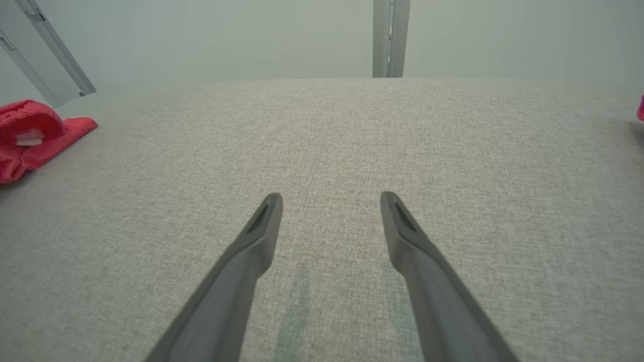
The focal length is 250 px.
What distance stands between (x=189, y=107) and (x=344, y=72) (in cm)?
42.4

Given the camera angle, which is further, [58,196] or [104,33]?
[104,33]

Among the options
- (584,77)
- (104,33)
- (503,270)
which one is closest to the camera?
(503,270)

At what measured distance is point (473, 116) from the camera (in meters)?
0.23

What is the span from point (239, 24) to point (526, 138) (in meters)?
0.64

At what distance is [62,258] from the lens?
0.544 ft

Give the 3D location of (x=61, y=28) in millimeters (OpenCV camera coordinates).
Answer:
(-759, -441, 669)

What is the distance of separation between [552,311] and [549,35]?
2.040 feet

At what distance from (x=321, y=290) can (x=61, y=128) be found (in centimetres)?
36.5

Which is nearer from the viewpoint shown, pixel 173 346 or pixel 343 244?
pixel 173 346

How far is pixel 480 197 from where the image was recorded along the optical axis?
0.16 meters

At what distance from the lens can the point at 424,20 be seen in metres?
0.52

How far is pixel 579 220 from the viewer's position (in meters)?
0.14

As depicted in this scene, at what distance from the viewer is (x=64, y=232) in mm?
183

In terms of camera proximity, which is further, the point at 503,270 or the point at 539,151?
the point at 539,151

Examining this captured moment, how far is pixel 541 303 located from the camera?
0.11m

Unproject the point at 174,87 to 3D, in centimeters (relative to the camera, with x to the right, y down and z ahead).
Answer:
(-23.4, -14.8, 38.8)

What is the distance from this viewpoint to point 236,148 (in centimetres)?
22.6

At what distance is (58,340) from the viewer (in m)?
0.13

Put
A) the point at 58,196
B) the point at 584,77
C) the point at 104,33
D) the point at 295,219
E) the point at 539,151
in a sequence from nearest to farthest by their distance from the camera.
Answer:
the point at 295,219 → the point at 539,151 → the point at 58,196 → the point at 584,77 → the point at 104,33

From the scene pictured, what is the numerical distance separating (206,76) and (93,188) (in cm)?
58.2

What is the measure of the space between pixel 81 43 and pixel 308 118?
0.90 m

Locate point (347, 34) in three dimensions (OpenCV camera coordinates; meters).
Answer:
(0.060, -0.332, 0.562)
